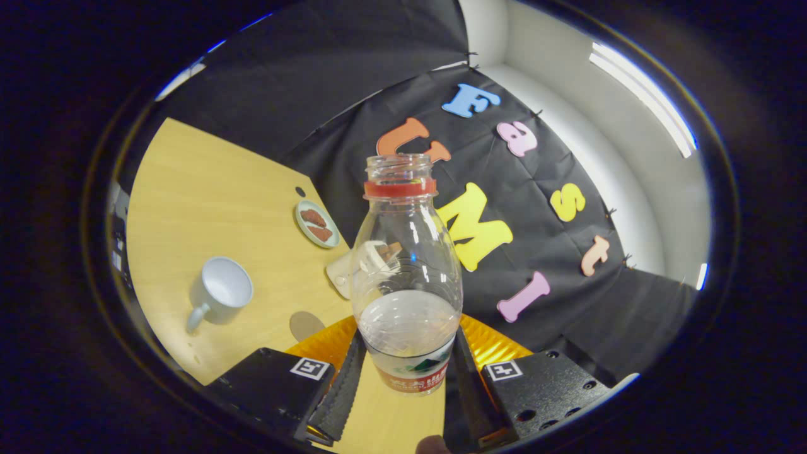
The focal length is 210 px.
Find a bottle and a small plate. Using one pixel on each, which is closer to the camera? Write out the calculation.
Bottle: at (407, 282), depth: about 8.9 cm
Small plate: at (306, 205), depth: about 68.7 cm
Depths: 8.9 < 68.7
Closer to the camera: bottle
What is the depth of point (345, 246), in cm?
81.9
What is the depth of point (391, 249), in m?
0.089
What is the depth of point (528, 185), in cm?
90.2
